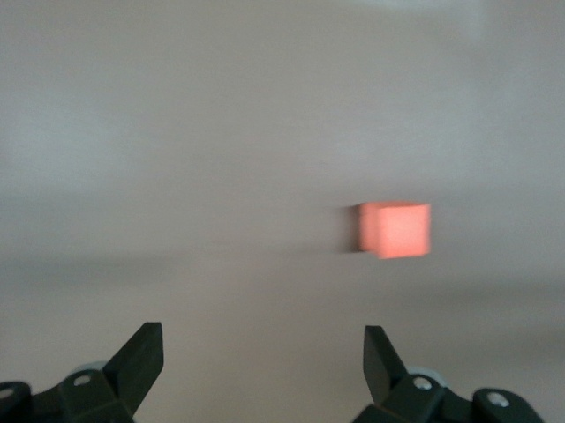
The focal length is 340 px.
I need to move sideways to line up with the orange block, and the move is 13.9 cm right.
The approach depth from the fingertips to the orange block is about 24.7 cm.
